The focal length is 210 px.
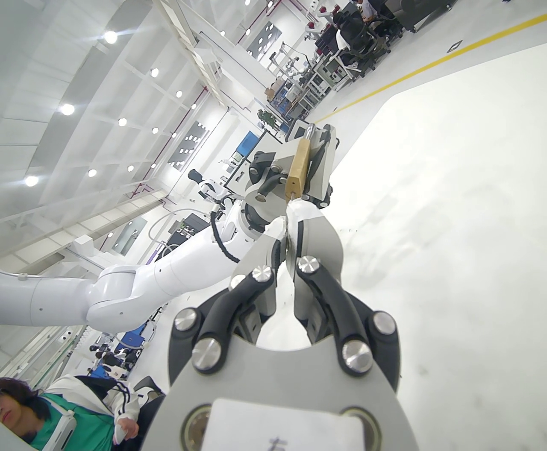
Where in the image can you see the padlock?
(298,168)

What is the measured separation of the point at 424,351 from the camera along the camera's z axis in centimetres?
17.7

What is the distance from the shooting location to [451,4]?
211.6 centimetres

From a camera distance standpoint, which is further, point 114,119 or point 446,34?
point 114,119

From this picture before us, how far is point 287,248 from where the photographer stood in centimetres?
11.4

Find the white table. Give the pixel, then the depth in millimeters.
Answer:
(448,206), 238 millimeters

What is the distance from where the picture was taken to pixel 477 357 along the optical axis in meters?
0.144

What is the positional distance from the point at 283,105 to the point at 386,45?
2.145 metres

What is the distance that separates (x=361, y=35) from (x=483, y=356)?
4.026 metres

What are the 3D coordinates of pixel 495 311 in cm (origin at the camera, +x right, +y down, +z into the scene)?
(17.9, 8.0, 15.1)

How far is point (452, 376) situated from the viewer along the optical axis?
0.150 meters

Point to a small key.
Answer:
(293, 195)

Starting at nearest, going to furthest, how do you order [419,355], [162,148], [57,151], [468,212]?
[419,355] < [468,212] < [57,151] < [162,148]

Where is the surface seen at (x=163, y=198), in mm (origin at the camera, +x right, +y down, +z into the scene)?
(-2957, -424, 5332)

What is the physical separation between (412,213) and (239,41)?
21.042 ft

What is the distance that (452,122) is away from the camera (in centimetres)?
30.4

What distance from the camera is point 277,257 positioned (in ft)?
0.340

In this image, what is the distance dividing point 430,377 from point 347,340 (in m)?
0.180

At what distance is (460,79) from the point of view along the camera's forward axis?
33.5 centimetres

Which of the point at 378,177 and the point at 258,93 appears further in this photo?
the point at 258,93
